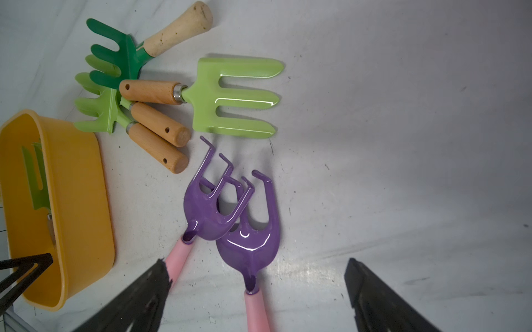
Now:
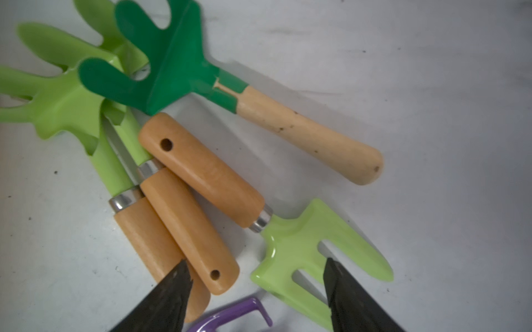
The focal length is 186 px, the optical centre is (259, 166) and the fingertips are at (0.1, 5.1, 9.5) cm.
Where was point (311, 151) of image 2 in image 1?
[177, 36]
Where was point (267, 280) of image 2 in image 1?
[201, 124]
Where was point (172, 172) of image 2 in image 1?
[140, 102]
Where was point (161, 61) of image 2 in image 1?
[128, 65]
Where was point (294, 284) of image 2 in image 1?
[220, 117]
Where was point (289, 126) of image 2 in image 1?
[161, 35]
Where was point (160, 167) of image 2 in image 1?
[135, 102]
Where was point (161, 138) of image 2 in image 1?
[125, 85]
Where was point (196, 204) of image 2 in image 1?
[155, 109]
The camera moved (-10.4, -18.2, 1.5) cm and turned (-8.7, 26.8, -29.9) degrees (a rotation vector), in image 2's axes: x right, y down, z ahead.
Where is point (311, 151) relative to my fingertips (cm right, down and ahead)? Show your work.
Same point in image 1: (177, 36)
Lens distortion: small
Corrected for the turn = (177, 36) rotated by (8.7, -26.8, 29.9) degrees = (155, -129)
Parallax in y = -129 - 151 = -280 px
Pixels from centre = -129 - 166 = -295 px
Depth = (focal length · move down - pixels from centre · move ahead) / parallax = (186 · (-18.2) - (-295) · 1.5) / (-280) = (-3385.2 - (-442.5)) / (-280) = -2942.7 / (-280) = 10.5 cm
Right of the camera = (x - centre x) · depth / focal length = (311 - 259) · 10.5 / 186 = 2.9 cm
Down from the camera = (y - centre y) · depth / focal length = (151 - 166) · 10.5 / 186 = -0.8 cm
Offset = (right, down, depth) - fingertips = (2.9, -0.8, 10.5) - (0.1, 5.1, 9.5) = (2.8, -5.9, 1.0) cm
Is that point where the fingertips would close? no
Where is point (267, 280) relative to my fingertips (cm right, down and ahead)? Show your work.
Same point in image 1: (201, 124)
Lens distortion: small
Corrected for the turn = (201, 124) rotated by (8.7, -26.8, 29.9) degrees = (129, 17)
Parallax in y = 17 - 280 = -263 px
Pixels from centre = 17 - 166 = -149 px
Depth = (focal length · move down - pixels from centre · move ahead) / parallax = (186 · (-18.2) - (-149) · 1.5) / (-263) = (-3385.2 - (-223.5)) / (-263) = -3161.7 / (-263) = 12.0 cm
Right of the camera ≈ 0.6 cm
Down from the camera ≈ 6.9 cm
Offset = (right, down, depth) - fingertips = (0.6, 6.9, 12.0) - (0.1, 5.1, 9.5) = (0.5, 1.8, 2.5) cm
Is that point where the fingertips would close? no
